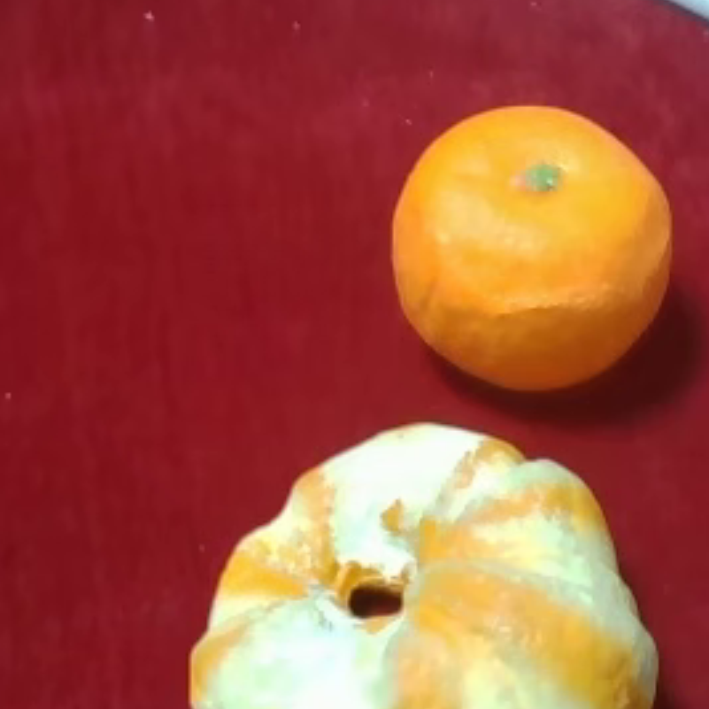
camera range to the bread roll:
34.8 centimeters.
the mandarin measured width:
7.1 centimeters.
